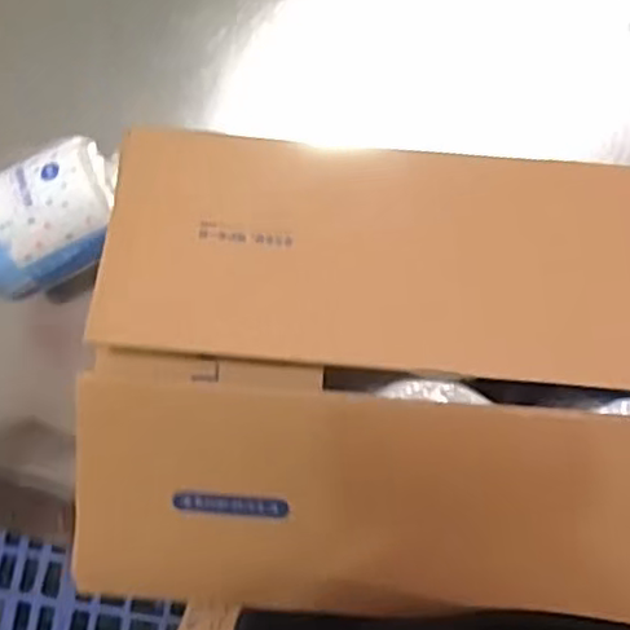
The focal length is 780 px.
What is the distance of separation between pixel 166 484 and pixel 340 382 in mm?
84

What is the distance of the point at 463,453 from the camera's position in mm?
337

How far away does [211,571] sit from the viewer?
35.0 centimetres

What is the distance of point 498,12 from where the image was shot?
69.6 cm

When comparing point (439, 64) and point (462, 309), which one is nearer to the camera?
point (462, 309)

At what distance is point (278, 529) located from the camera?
0.35m

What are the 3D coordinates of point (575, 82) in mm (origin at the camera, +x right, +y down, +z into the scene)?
(245, -218, 693)

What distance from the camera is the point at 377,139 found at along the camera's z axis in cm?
74.8

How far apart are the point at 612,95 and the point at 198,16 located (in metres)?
0.40

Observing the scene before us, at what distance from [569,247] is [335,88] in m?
0.44

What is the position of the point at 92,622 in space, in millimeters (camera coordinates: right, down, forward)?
(-354, 485, 1374)

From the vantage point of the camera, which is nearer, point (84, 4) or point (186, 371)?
point (186, 371)

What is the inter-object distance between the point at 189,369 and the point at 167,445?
3.5cm

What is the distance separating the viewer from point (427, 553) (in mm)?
345

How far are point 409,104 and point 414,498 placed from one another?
1.585 feet

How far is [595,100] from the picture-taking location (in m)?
0.69

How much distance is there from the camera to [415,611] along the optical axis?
35.3cm

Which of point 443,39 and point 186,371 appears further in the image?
point 443,39

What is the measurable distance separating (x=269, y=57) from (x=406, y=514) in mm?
511

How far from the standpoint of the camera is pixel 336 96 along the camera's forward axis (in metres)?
0.73

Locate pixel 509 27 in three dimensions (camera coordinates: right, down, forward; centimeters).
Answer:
(18.5, -27.3, 69.9)
